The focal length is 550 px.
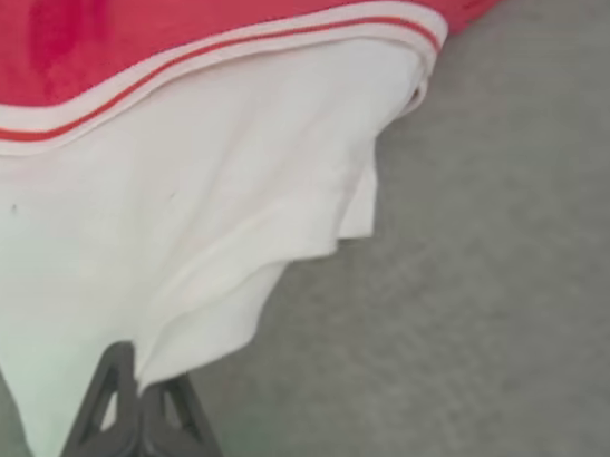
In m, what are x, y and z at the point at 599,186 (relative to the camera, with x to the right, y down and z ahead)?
(0.070, -0.010, 0.157)

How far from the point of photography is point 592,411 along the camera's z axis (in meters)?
0.13

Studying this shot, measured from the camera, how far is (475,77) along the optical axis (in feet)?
0.57

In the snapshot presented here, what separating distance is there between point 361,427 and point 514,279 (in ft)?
0.17

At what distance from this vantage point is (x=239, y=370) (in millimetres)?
128

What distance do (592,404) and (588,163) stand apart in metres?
0.06

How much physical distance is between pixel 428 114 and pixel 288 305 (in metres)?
0.07

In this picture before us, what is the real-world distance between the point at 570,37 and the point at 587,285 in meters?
0.08

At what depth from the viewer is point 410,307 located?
0.453 feet

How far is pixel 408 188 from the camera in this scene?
15.4 cm

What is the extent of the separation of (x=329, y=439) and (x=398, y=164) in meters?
0.07

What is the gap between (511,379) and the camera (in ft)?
0.43

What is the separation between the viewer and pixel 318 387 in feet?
0.42

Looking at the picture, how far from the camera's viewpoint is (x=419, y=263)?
144mm

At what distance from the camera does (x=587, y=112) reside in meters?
0.17

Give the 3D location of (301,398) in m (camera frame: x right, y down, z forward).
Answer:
(-0.001, 0.038, 0.126)

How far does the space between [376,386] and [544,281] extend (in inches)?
1.83

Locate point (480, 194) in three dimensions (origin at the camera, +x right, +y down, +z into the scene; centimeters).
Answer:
(4.2, -0.8, 15.4)
